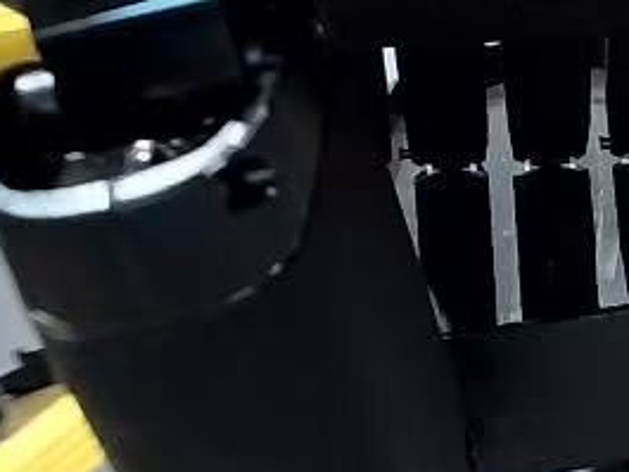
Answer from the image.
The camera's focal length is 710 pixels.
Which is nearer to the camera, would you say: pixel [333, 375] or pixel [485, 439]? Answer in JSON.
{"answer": "pixel [333, 375]"}

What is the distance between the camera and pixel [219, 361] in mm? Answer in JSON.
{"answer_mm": 62}

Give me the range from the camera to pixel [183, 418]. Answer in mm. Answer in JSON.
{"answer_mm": 65}

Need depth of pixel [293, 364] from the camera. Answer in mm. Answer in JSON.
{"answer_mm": 62}

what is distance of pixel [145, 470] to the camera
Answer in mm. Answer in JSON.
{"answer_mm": 70}

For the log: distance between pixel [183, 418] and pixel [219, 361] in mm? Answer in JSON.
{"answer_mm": 7}

